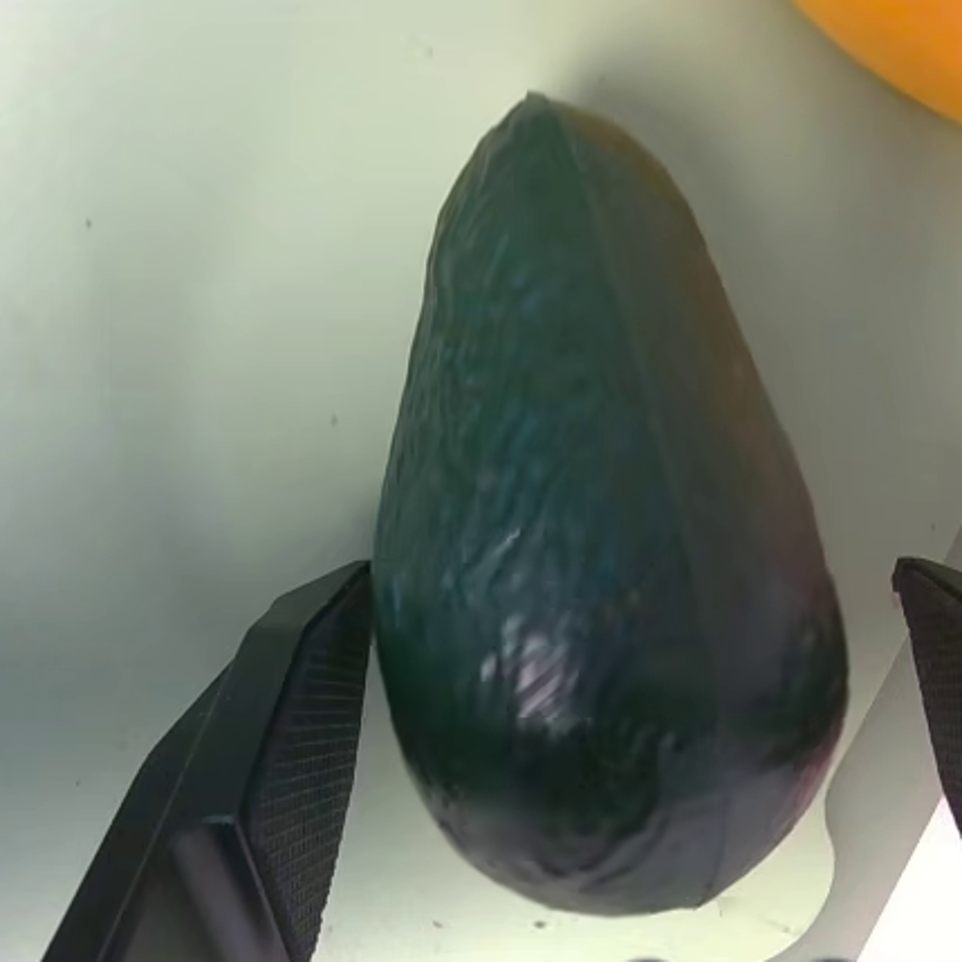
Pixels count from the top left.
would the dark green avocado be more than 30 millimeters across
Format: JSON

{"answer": true}

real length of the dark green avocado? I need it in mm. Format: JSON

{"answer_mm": 91}

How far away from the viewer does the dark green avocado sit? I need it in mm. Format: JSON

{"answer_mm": 87}

